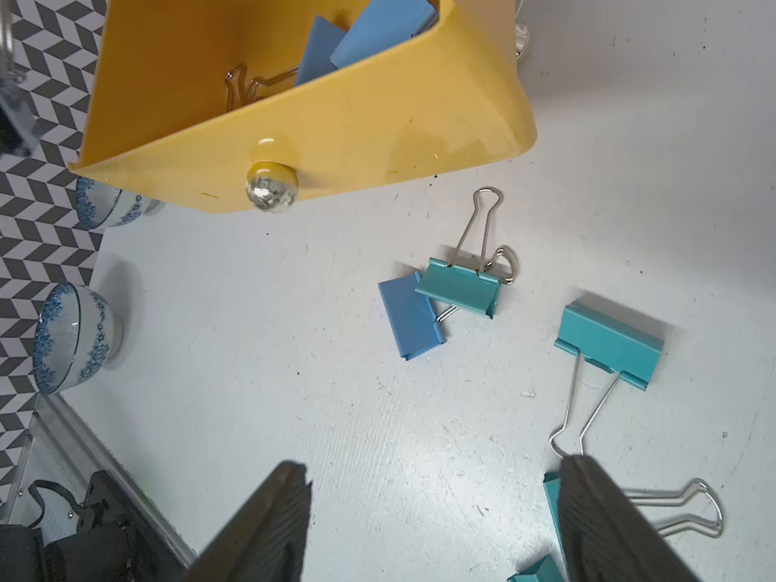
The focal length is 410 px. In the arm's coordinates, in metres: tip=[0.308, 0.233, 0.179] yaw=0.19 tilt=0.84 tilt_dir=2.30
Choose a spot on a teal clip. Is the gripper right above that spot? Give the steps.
Teal clip: at (611, 344)
Going straight down, the gripper lands at: (548, 393)
Gap right in the picture ≈ 0.035 m
Gap up in the picture ≈ 0.026 m
Picture right, in the arm's axes = (cos(yaw), sin(yaw)) = (cos(0.19), sin(0.19)) = (0.982, 0.189)
Picture up, in the arm's axes = (-sin(yaw), cos(yaw)) = (-0.189, 0.982)
Move = gap right × picture right + gap up × picture up = 0.035 × (0.982, 0.189) + 0.026 × (-0.189, 0.982) = (0.029, 0.032) m
Target = tip + move = (0.308, 0.233) + (0.029, 0.032) = (0.337, 0.265) m
Length of the move = √(0.029² + 0.032²) = 0.043 m
Lined up (within 0.02 m)? 0.043 ≥ 0.02, so no
